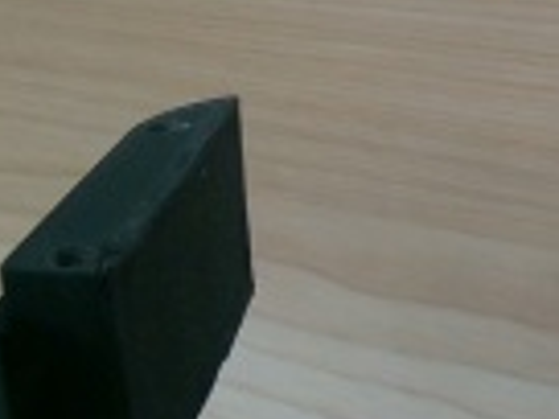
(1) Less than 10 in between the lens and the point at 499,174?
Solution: Yes
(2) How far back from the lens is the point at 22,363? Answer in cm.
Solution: Roughly 7.4 cm from the viewpoint.
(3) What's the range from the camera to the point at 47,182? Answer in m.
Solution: I'd say 0.238 m.
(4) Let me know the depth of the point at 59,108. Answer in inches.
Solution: It's about 10.0 in away.
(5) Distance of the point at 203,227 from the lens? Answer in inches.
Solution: The point at 203,227 sits about 3.5 in away.
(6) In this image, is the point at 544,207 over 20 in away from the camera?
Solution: No
